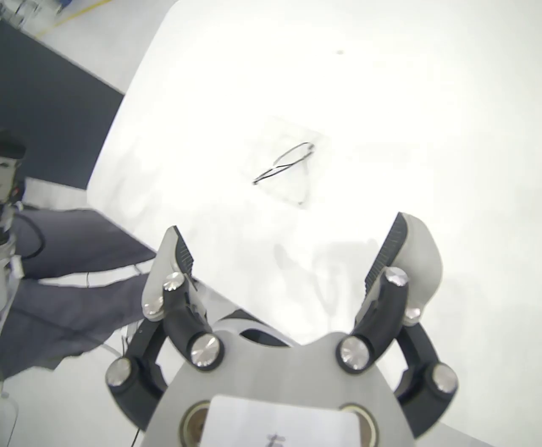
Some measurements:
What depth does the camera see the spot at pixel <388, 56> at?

28.1 centimeters

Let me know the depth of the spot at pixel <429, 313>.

21.7 centimeters

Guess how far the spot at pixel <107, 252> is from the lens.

63.2 centimeters

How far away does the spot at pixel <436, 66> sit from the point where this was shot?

25.6 centimeters

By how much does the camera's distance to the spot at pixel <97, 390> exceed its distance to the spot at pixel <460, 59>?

109.5 centimeters

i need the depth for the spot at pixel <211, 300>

91.9 centimeters

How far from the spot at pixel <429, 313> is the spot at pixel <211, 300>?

89.2 centimeters

